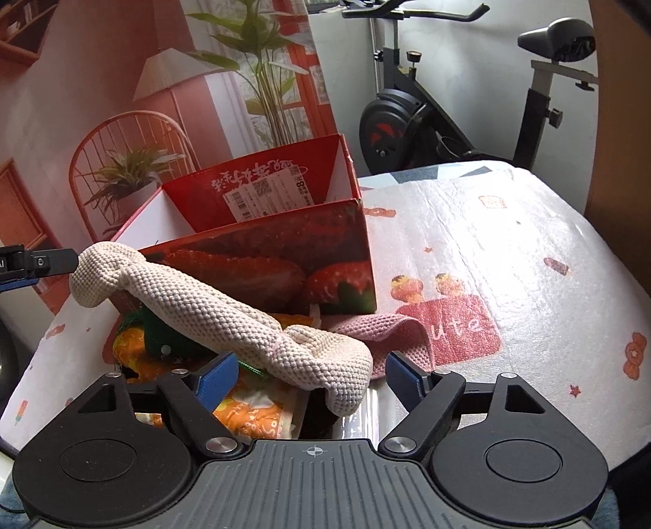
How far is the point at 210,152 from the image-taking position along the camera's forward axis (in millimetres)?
862

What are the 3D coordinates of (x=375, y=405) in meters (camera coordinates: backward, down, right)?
(-0.230, 0.098, 0.052)

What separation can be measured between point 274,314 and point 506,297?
0.239m

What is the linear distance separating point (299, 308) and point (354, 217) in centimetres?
11.2

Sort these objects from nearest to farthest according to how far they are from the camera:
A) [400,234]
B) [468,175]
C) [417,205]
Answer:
1. [400,234]
2. [417,205]
3. [468,175]

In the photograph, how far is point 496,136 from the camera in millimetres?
920

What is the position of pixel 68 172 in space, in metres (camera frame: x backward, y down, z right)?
(-0.656, -0.339, -0.733)

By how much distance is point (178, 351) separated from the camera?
0.223 metres

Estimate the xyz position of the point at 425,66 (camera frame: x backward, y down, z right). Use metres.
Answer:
(-1.020, -0.966, 0.510)

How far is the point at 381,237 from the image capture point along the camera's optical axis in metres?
0.401

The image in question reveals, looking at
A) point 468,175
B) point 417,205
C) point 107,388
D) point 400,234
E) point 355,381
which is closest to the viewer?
point 107,388

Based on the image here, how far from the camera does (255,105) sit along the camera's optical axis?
836 millimetres

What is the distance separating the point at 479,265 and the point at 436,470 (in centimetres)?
32.5

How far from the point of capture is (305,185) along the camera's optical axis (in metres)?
0.443

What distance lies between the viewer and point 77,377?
1.113 ft

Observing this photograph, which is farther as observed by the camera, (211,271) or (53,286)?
(53,286)

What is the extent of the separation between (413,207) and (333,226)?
259 millimetres

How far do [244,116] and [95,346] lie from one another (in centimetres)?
79.0

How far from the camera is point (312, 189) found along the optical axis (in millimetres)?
446

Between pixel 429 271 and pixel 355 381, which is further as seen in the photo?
pixel 429 271

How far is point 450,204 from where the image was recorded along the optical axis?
42.8 cm

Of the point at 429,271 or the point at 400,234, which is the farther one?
the point at 400,234

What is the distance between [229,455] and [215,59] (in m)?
0.997
